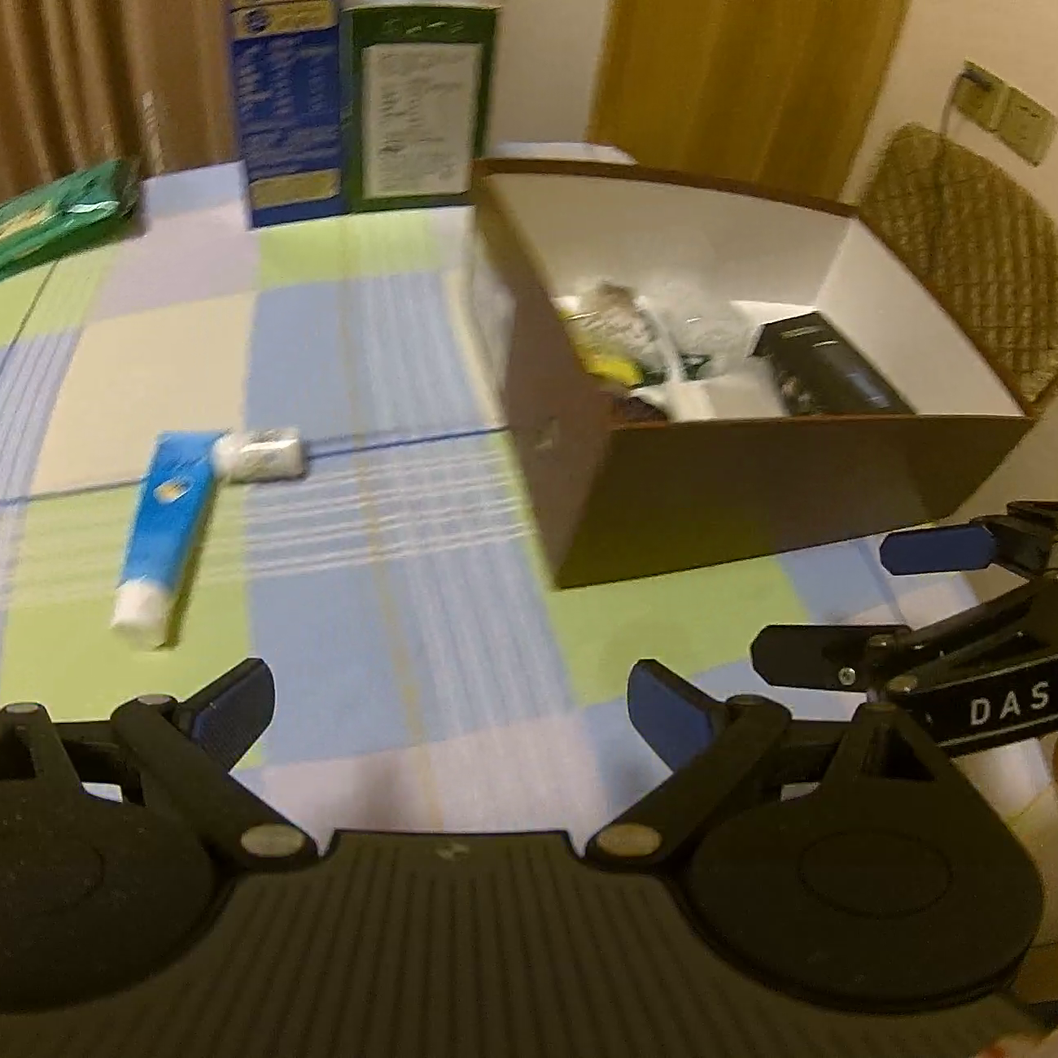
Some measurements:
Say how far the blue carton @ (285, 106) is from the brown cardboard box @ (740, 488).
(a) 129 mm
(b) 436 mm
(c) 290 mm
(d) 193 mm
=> b
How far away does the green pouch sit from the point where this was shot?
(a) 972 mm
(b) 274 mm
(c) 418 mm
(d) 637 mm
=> c
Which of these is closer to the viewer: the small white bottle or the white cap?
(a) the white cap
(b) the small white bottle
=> a
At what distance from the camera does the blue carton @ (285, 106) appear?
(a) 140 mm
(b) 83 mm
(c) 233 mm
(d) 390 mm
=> d
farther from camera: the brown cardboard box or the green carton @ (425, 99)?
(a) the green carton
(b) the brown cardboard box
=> a
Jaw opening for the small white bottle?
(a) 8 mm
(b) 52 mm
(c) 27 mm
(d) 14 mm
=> c
